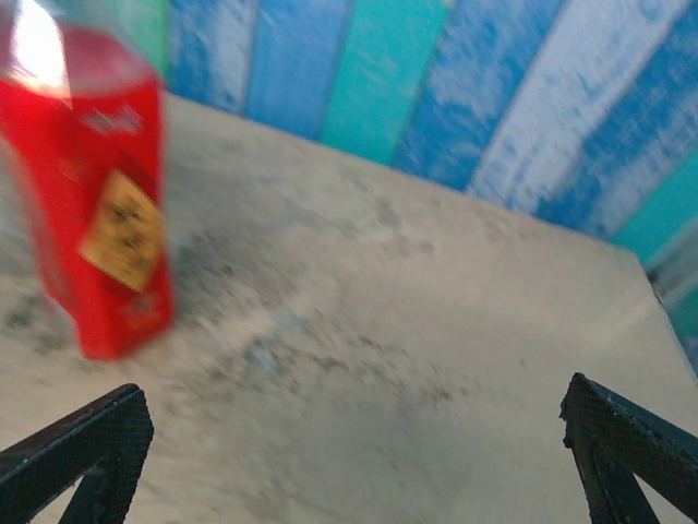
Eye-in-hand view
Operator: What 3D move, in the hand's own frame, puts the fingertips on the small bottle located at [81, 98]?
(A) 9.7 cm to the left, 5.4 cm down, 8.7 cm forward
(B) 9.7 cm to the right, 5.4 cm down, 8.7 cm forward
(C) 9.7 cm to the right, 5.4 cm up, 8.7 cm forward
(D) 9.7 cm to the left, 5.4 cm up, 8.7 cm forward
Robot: D
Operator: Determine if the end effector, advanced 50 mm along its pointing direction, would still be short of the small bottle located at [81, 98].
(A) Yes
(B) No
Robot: A
